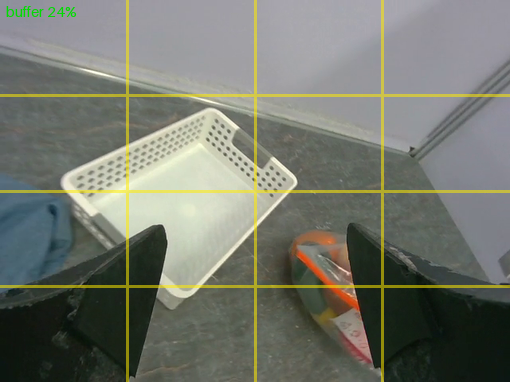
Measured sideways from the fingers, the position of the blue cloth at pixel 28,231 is 25.0 cm to the left.
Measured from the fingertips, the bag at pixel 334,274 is 27.9 cm away.
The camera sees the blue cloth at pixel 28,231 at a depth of 33.7 cm.
